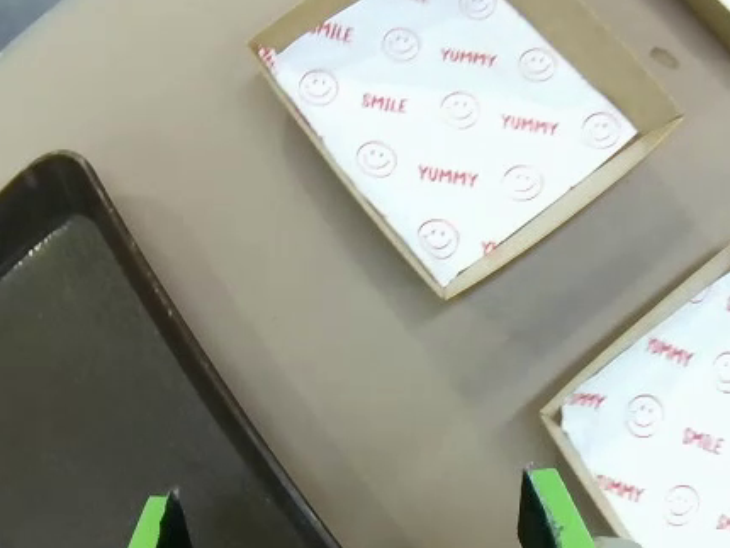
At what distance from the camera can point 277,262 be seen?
0.873ft

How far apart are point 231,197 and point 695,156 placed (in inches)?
8.61

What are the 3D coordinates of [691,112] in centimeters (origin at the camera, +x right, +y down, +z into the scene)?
(15.9, -8.0, 26.6)

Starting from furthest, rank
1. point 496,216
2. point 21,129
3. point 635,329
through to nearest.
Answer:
1. point 21,129
2. point 496,216
3. point 635,329

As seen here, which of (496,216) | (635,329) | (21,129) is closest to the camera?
(635,329)

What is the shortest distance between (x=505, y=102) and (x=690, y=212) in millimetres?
100

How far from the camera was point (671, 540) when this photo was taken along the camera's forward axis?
226 mm

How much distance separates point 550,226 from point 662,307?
5.9 centimetres

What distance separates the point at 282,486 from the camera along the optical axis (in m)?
0.24

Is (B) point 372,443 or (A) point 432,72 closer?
(B) point 372,443

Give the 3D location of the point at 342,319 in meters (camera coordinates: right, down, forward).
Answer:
(-0.010, 0.019, 0.259)

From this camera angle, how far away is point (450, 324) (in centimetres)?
25.5

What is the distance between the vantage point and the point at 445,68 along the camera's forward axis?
0.897 ft

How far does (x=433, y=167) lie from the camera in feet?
0.88

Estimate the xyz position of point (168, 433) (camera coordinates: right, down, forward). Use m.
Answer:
(-0.085, 0.068, 0.250)

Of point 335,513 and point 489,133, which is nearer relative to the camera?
point 335,513

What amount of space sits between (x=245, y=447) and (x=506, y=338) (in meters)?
0.12

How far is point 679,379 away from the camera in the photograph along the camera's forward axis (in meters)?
0.24

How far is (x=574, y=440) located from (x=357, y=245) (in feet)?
0.41

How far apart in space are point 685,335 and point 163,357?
0.747ft

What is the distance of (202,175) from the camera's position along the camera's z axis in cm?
27.8

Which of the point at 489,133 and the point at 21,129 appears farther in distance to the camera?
the point at 21,129

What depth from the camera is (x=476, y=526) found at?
0.24m
